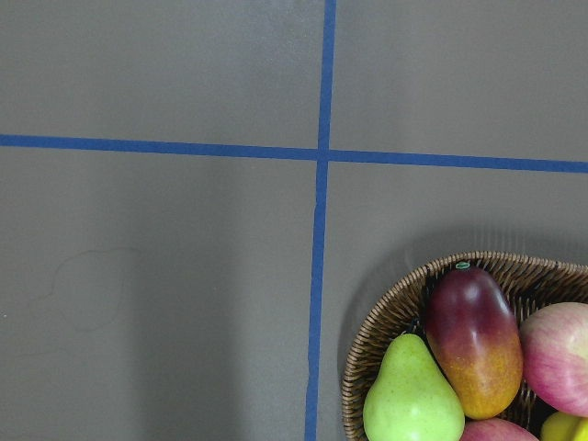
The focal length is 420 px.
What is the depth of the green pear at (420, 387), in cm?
31.1
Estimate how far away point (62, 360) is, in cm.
36.8
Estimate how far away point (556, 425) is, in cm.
32.7
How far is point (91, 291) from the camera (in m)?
0.370
